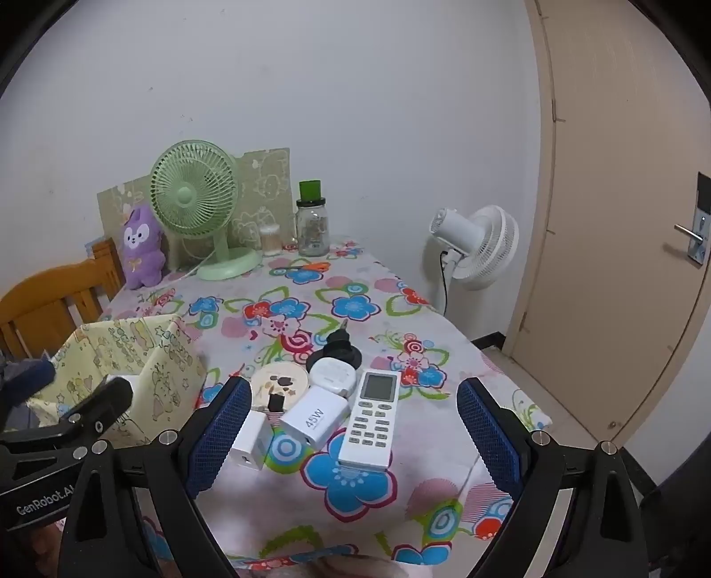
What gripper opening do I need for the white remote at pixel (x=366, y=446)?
approx. 4.2 cm
